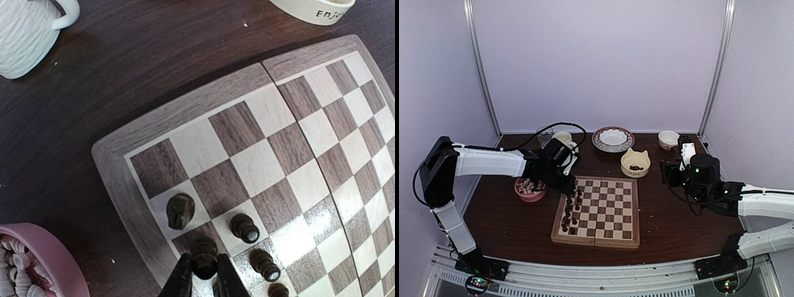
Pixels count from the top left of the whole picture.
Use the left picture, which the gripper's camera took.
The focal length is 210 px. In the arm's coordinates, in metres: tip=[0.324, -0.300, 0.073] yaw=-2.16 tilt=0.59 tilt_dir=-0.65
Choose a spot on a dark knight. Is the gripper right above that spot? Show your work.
Dark knight: pixel (179, 211)
Spot straight below the gripper: (205, 262)
Error right in the image ≈ -0.013 m
Error up in the image ≈ 0.026 m
Image right, in the arm's axes = (cos(yaw), sin(yaw)) = (cos(-2.16), sin(-2.16)) = (-0.556, -0.831)
Image up, in the arm's axes = (-sin(yaw), cos(yaw)) = (0.831, -0.556)
Move = error right · image right + error up · image up = -0.013 · (-0.556, -0.831) + 0.026 · (0.831, -0.556) = (0.029, -0.004) m
Goal = tip + move = (0.324, -0.300) + (0.029, -0.004) = (0.353, -0.304) m
Distance to move = √(0.029² + (-0.004)²) = 0.029 m
Lined up (within 0.02 m)? 0.029 ≥ 0.02, so no
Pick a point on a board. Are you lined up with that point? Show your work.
Board: pixel (247, 142)
Spot straight below the gripper: (205, 262)
Error right in the image ≈ 0.029 m
Error up in the image ≈ 0.068 m
Image right, in the arm's axes = (cos(yaw), sin(yaw)) = (cos(-2.16), sin(-2.16)) = (-0.556, -0.831)
Image up, in the arm's axes = (-sin(yaw), cos(yaw)) = (0.831, -0.556)
Move = error right · image right + error up · image up = 0.029 · (-0.556, -0.831) + 0.068 · (0.831, -0.556) = (0.040, -0.062) m
Goal = tip + move = (0.324, -0.300) + (0.040, -0.062) = (0.364, -0.362) m
Distance to move = √(0.040² + (-0.062)²) = 0.074 m
Lined up (within 0.02 m)? 0.074 ≥ 0.02, so no
